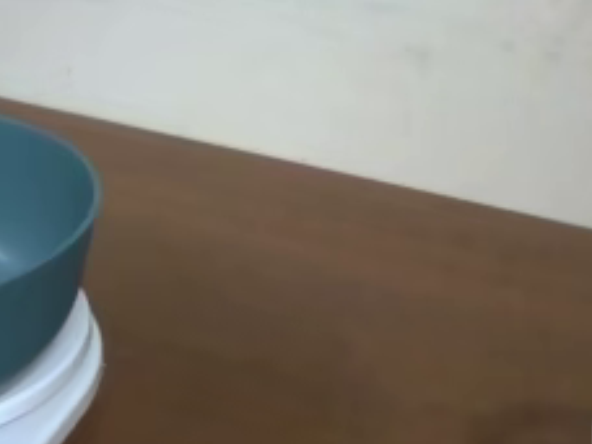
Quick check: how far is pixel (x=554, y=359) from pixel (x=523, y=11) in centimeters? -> roughly 24.3 centimetres
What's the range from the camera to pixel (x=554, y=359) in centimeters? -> roughly 45.0 centimetres
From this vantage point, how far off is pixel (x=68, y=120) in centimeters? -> roughly 66.4 centimetres
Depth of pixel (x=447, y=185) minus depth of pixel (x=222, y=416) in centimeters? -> roughly 25.2 centimetres
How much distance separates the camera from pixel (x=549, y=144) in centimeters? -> roughly 59.5 centimetres
